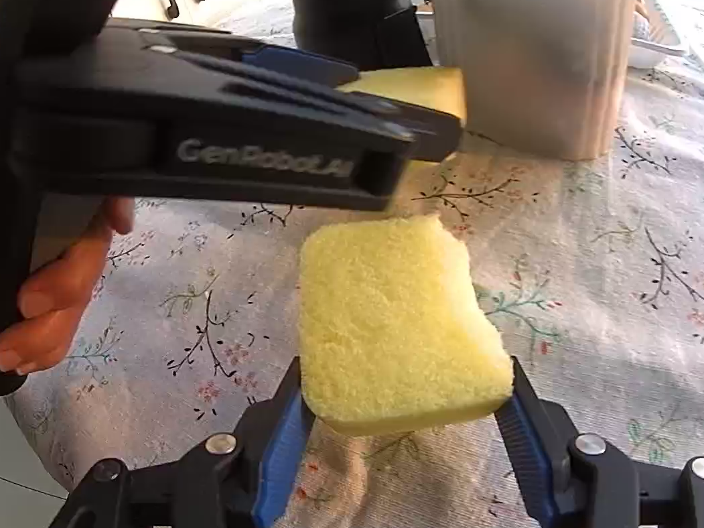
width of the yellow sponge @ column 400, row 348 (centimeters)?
about 5.2cm
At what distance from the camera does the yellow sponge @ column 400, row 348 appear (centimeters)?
about 10.7cm
